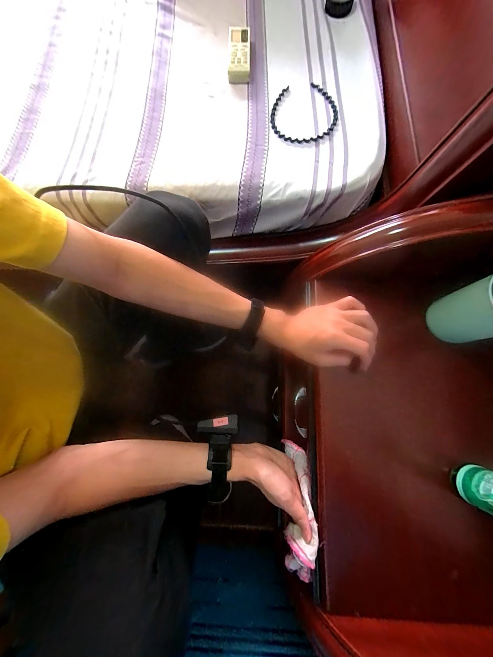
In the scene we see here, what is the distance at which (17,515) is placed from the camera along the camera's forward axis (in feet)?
0.77

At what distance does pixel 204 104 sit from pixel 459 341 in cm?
66.0

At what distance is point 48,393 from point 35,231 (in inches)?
9.32

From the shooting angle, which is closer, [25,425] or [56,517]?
[56,517]

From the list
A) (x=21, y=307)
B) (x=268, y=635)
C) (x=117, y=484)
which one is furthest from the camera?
(x=268, y=635)

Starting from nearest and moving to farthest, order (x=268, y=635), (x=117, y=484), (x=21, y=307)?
(x=21, y=307) < (x=117, y=484) < (x=268, y=635)

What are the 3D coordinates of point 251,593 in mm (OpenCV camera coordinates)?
(10, 510, 440)

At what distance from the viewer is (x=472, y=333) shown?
12.64 inches

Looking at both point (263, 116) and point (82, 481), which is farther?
point (263, 116)

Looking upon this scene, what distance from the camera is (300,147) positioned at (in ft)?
1.35

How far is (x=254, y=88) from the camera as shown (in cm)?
46.0

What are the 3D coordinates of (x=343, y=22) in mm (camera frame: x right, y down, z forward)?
(220, -693, 517)

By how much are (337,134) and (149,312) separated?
1.961 feet

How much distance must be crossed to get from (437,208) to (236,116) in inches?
17.32

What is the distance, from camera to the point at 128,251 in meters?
0.27

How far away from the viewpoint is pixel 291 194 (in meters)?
0.39

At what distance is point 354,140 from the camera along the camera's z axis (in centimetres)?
83.7

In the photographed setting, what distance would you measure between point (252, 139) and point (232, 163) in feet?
0.74

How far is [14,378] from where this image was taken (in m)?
0.28

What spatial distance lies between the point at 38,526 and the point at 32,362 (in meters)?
0.18

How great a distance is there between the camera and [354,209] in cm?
43.1

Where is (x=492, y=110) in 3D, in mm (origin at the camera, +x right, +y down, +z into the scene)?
(268, -237, 248)

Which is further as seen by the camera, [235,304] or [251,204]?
[251,204]
